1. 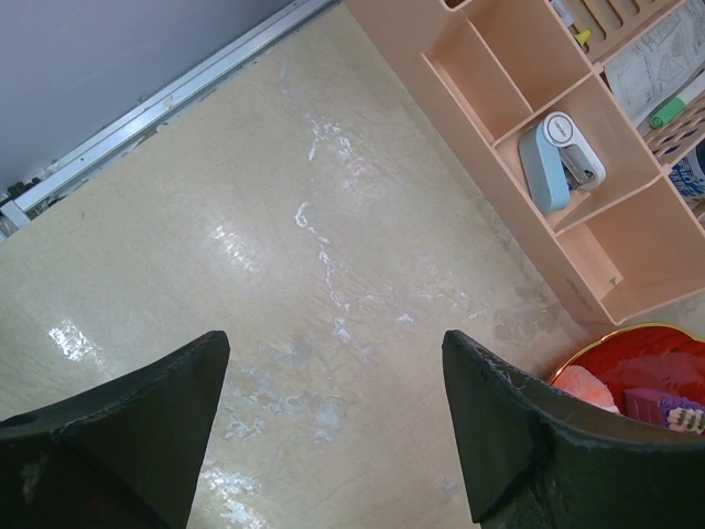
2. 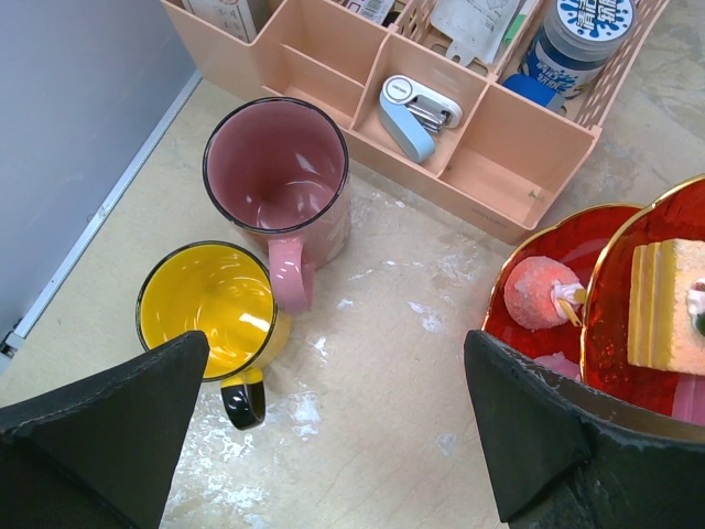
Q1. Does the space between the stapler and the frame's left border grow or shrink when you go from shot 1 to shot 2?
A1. Shrink.

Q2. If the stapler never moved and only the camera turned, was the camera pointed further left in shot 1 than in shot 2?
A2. Yes.

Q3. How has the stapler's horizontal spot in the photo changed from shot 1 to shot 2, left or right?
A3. Left.

